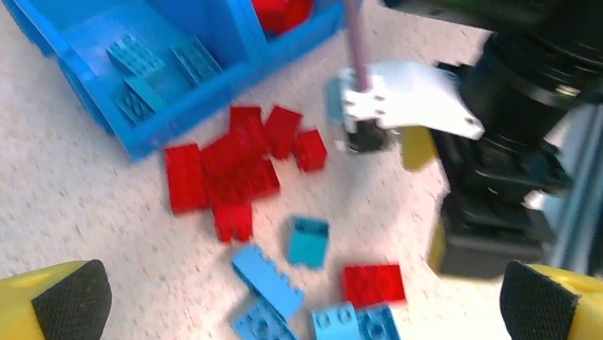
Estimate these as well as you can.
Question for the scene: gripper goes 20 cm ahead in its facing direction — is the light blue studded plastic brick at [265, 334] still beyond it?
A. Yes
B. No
B. No
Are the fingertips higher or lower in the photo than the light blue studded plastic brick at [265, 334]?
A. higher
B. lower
A. higher
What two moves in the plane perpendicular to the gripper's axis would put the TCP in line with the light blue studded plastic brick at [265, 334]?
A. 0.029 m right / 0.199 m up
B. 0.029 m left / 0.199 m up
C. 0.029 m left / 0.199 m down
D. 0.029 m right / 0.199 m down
C. 0.029 m left / 0.199 m down
